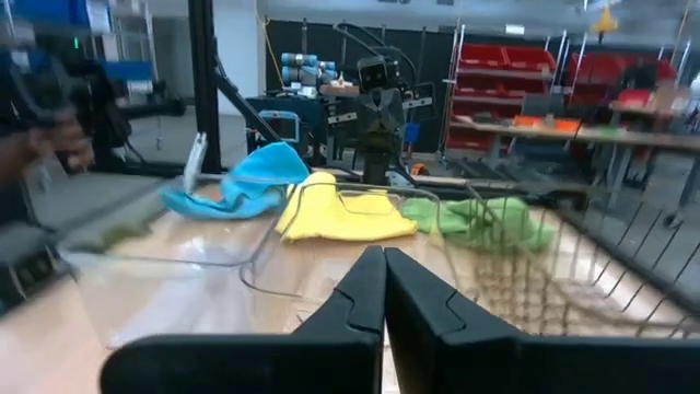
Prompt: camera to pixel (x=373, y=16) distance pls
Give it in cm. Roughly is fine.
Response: 404 cm

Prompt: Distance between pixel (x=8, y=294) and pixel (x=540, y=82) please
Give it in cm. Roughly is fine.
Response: 437 cm

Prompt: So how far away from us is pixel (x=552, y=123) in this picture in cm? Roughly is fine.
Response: 280 cm

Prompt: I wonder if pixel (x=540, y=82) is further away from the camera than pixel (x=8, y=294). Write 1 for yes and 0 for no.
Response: 1

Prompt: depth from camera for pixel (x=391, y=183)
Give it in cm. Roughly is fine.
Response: 74 cm

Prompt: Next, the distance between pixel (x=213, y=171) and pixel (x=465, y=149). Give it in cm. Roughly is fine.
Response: 324 cm

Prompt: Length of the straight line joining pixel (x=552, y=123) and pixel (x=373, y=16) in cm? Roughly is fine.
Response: 236 cm

